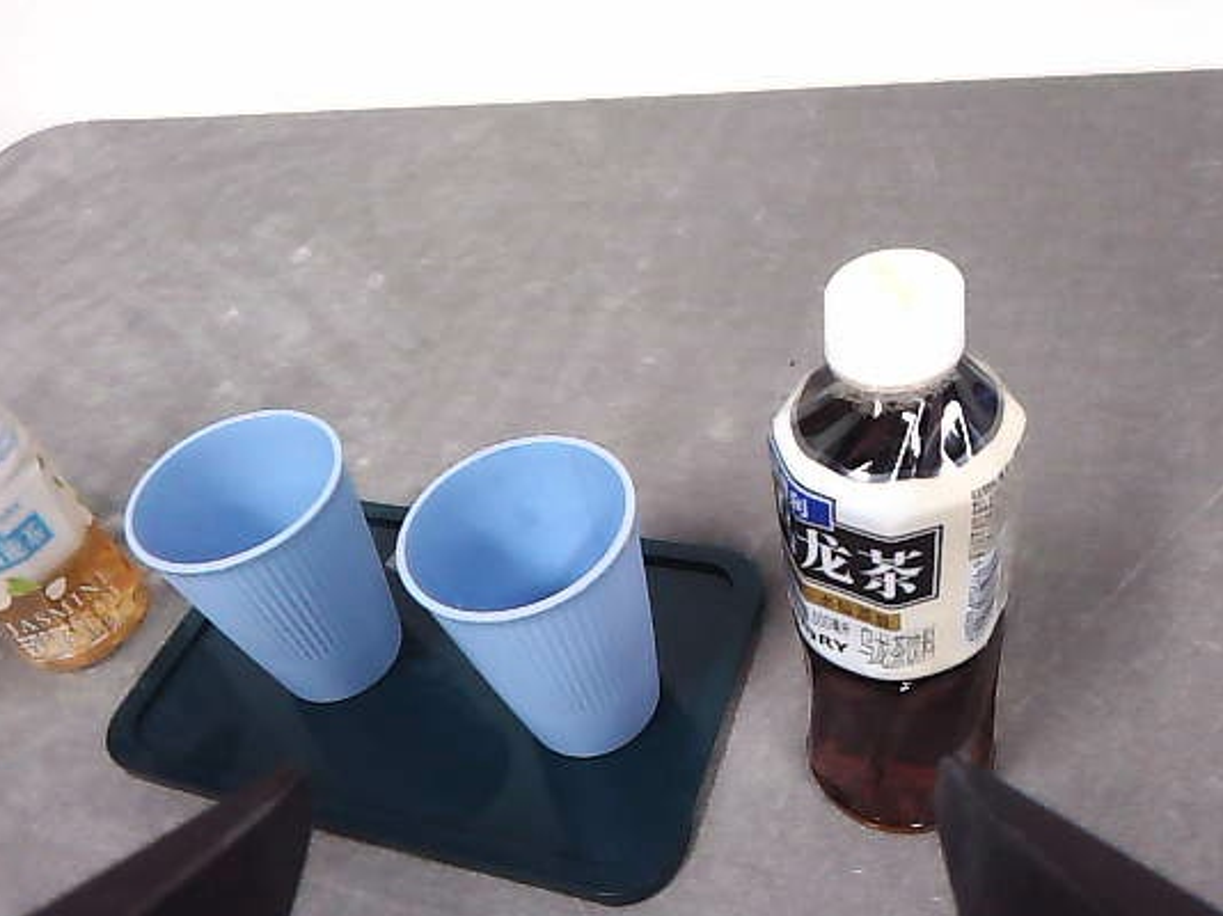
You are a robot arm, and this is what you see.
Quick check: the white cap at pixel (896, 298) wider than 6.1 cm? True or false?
false
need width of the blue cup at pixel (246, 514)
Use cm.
I'd estimate 7.3 cm.
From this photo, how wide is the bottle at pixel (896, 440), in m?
It's about 0.057 m across.
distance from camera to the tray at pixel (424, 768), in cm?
I'd say 41.0 cm.
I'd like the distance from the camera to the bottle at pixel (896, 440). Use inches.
Maybe 9.3 in.
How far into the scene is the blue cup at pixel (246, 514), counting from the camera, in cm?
I'd say 42.4 cm.
